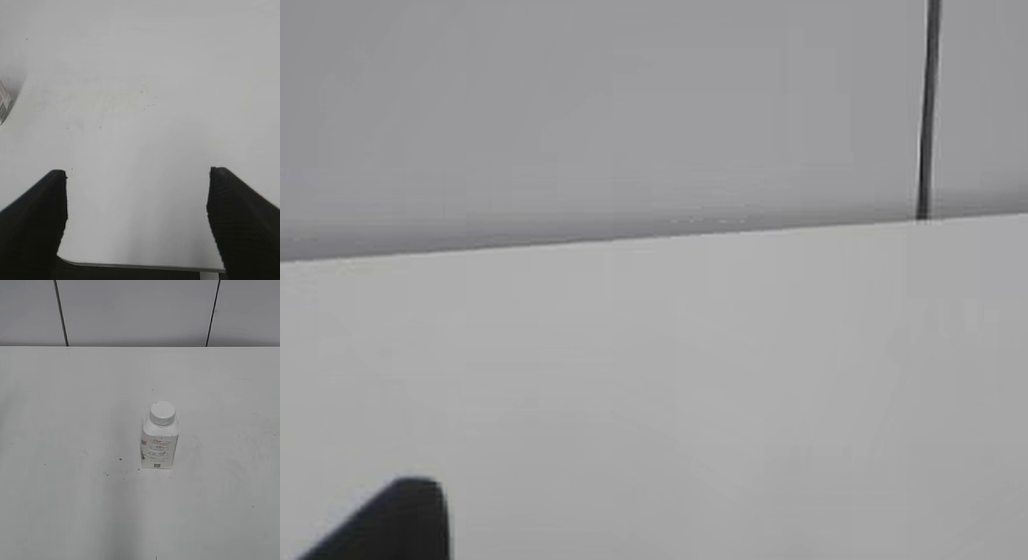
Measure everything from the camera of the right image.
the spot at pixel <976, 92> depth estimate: 534 millimeters
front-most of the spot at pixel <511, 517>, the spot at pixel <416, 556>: The spot at pixel <416, 556>
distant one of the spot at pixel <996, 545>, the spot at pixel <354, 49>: The spot at pixel <354, 49>
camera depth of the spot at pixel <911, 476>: 403 millimeters
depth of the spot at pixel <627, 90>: 541 millimeters
